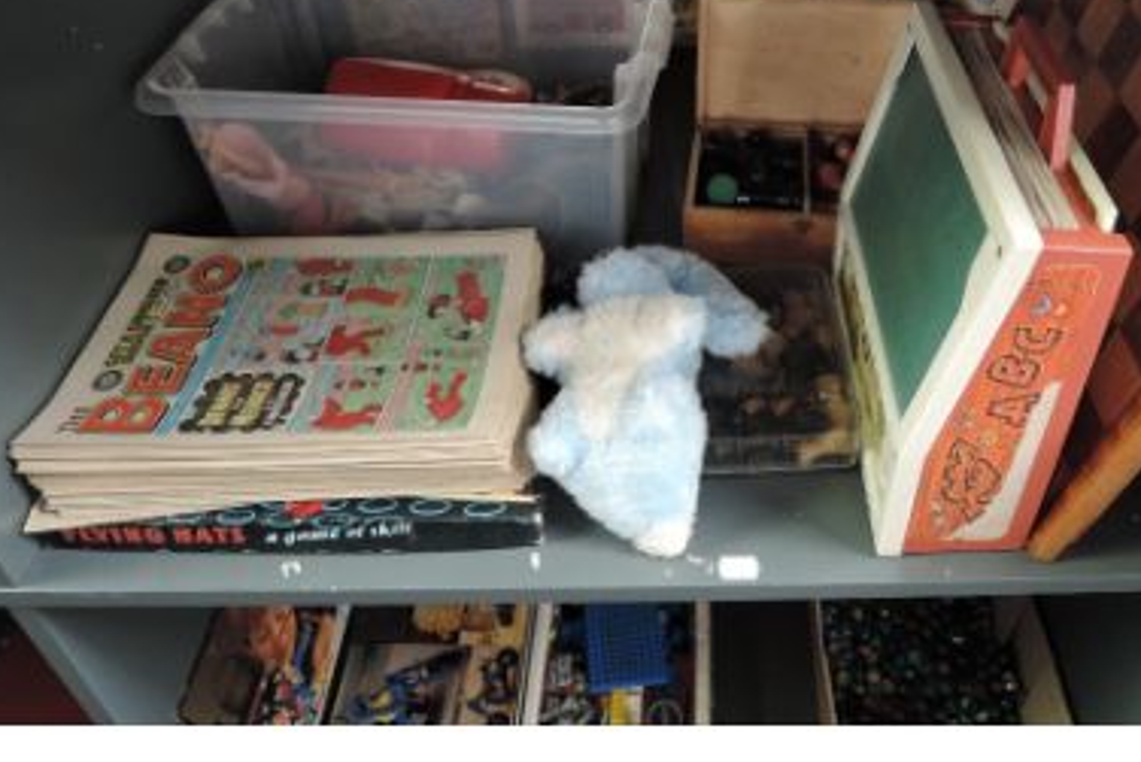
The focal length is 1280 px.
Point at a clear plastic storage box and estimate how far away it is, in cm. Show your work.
Pixel: (423, 138)
Endpoints: (138, 95), (653, 83)
Span in pixels = sqrt((653 - 138)^2 + (95 - 83)^2) = 515 px
True span: about 35.1 cm
Depth = focal length * true span / span in pixels = 1280 * 35.1 / 515 = 87.2 cm
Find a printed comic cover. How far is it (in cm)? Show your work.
Pixel: (292, 377)
Endpoints: (13, 444), (535, 311)
Span in pixels = sqrt((535 - 13)^2 + (444 - 311)^2) = 539 px
True span: about 32.0 cm
Depth = focal length * true span / span in pixels = 1280 * 32.0 / 539 = 76.0 cm
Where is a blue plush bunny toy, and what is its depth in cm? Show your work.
Pixel: (635, 387)
Endpoints: (611, 529), (660, 247)
Span in pixels = sqrt((660 - 611)^2 + (529 - 247)^2) = 286 px
True span: about 16.8 cm
Depth = focal length * true span / span in pixels = 1280 * 16.8 / 286 = 75.2 cm
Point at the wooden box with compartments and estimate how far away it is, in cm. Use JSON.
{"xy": [781, 116], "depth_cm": 98.5}
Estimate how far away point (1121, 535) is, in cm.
75.6
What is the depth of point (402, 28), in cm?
99.1
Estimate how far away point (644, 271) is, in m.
0.818
